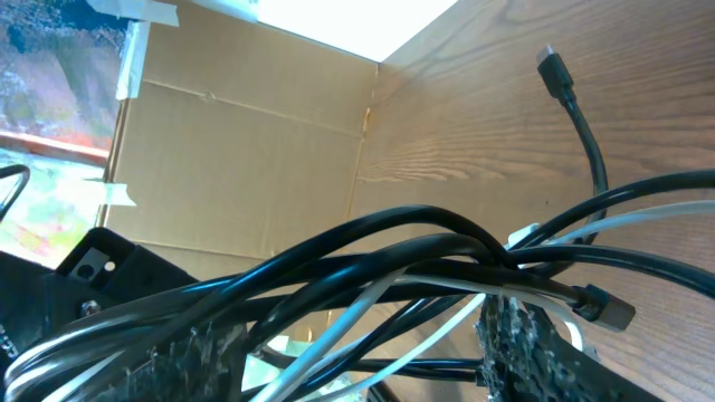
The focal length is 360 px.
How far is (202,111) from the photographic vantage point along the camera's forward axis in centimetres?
87.9

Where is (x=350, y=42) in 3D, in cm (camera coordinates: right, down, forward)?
(-1.1, -41.2, 95.5)

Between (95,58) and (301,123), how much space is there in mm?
481

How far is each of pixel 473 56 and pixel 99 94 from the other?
0.80 metres

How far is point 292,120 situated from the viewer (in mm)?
956

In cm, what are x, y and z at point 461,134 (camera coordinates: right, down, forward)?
(17.3, -10.4, 58.3)

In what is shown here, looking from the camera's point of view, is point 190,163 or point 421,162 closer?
point 421,162

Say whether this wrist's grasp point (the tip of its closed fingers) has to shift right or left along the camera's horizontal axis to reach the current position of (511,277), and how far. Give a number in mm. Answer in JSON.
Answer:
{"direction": "right", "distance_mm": 44}

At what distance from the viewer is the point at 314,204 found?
3.240 feet

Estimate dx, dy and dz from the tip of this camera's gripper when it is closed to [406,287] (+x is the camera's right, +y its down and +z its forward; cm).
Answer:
(1.4, -1.1, 0.3)

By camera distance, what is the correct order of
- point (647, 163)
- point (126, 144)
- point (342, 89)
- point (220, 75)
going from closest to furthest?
point (647, 163) → point (126, 144) → point (220, 75) → point (342, 89)

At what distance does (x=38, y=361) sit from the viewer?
90 mm

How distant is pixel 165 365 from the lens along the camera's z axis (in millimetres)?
63

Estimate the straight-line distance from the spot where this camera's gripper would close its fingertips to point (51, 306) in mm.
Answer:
103

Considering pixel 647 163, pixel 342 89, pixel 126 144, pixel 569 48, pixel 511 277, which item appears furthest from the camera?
pixel 342 89

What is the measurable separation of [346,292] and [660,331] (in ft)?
1.05

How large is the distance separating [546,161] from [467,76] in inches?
9.78

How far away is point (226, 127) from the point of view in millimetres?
899

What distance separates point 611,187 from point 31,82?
3.460ft

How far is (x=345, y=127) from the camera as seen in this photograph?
1011 millimetres

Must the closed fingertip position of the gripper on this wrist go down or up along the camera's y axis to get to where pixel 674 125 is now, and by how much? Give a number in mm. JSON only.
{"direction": "up", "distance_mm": 96}

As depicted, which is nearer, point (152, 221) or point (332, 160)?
point (152, 221)

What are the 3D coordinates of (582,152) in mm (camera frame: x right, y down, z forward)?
(237, -49, 374)

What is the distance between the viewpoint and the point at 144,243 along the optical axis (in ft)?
2.78

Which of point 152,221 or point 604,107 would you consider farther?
point 152,221

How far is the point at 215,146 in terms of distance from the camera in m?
0.89

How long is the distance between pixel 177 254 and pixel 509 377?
0.92m
